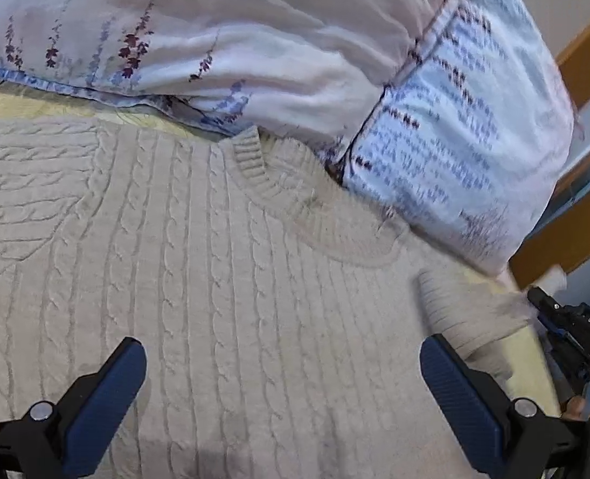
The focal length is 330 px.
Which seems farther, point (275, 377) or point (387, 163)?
point (387, 163)

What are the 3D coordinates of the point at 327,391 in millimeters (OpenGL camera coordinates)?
(20, -93, -187)

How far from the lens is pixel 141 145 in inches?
8.23

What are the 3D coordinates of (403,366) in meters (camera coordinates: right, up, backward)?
(0.088, -0.101, -0.242)

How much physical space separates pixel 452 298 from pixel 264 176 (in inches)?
8.31

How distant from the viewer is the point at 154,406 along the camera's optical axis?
4.95 inches

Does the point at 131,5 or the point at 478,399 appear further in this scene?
the point at 131,5

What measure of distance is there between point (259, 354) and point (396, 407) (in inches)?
4.53

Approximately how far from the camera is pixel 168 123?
9.56 inches

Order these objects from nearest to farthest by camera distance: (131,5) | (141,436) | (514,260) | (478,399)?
(478,399) < (141,436) < (131,5) < (514,260)

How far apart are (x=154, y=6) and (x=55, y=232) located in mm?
164

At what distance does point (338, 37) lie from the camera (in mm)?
249

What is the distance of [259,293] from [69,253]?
0.376ft

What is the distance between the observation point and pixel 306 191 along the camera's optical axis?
0.279 m

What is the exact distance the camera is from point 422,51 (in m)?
0.298

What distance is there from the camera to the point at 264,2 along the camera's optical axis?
20.1 cm

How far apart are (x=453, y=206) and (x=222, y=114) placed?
0.283m

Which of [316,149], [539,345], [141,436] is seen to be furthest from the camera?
[539,345]

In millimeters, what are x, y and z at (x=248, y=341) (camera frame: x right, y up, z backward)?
(-26, -57, -178)

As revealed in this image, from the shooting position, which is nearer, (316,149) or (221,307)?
(221,307)

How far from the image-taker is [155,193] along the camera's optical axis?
0.196 m

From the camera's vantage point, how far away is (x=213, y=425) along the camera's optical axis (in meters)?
0.136

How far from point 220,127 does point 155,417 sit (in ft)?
0.737
